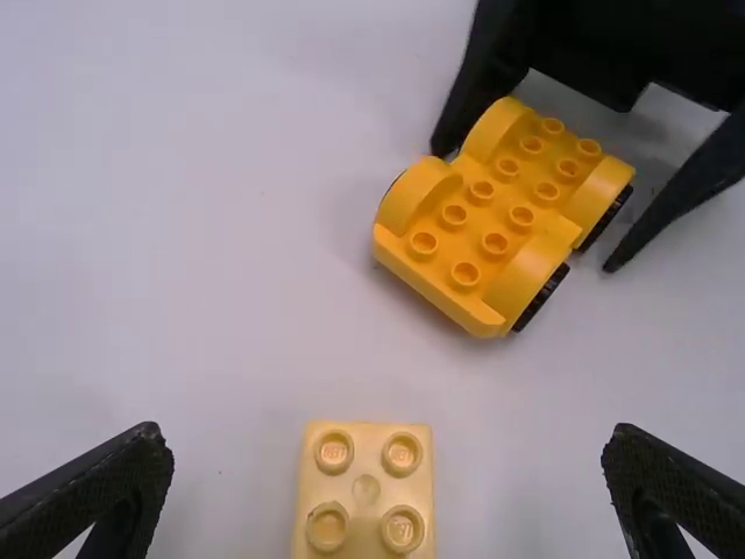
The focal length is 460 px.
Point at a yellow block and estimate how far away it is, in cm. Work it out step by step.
Position in the image: (366, 507)
Endpoints: (299, 490), (432, 490)
Apparent size = 432 - 299 = 133 px
True size: about 3.1 cm
Distance from the camera = focal length * true size / apparent size = 460 * 3.1 / 133 = 10.7 cm
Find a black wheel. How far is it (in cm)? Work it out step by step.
Position in the image: (562, 270)
Endpoints: (515, 331), (567, 265)
Apparent size = sqrt((567 - 515)^2 + (331 - 265)^2) = 84 px
True size: about 2.5 cm
Distance from the camera = focal length * true size / apparent size = 460 * 2.5 / 84 = 13.7 cm
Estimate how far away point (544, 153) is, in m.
0.17
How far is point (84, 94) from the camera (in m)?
0.19
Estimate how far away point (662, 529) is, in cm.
8.1
